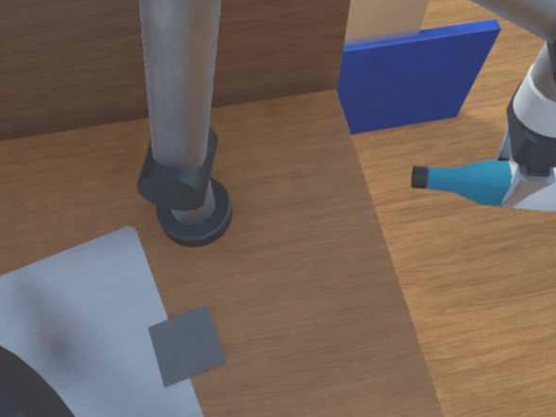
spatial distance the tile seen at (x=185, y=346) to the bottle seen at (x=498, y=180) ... 49.4 cm
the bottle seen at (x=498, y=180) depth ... 60.2 cm
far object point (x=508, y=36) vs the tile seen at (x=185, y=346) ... point (x=508, y=36)
